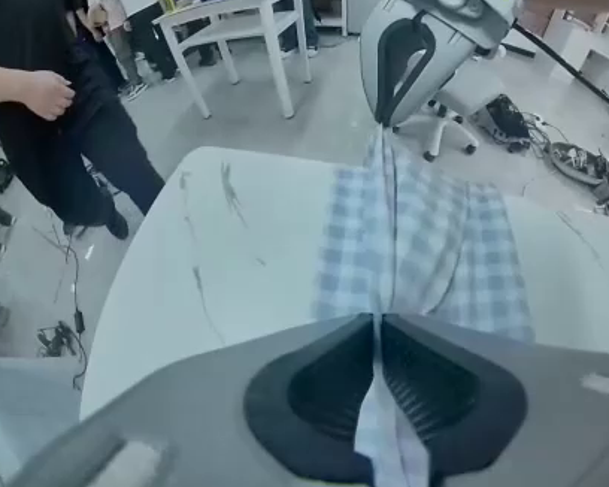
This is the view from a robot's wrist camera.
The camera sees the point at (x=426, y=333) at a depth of 7.9 cm.
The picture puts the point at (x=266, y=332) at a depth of 16.9 cm.
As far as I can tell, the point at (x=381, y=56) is 14.4 cm from the camera.
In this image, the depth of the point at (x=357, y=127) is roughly 125.8 cm.
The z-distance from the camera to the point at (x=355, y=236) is 18.0 cm.
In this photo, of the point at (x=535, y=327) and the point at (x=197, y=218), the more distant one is the point at (x=197, y=218).
